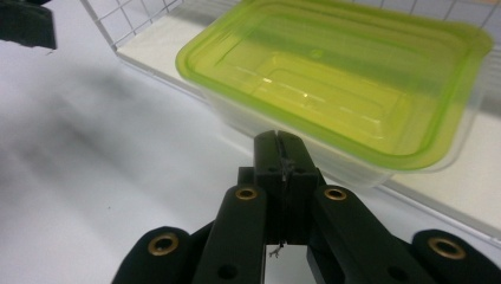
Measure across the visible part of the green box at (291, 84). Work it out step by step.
Actual size ≈ 19.4 cm
Edge pixels: (174, 64), (474, 115)
Size in pixels = √((474 − 174)² + (115 − 64)²) = 304 px
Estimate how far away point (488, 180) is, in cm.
14.2
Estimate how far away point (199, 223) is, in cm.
16.4
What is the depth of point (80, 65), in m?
0.278
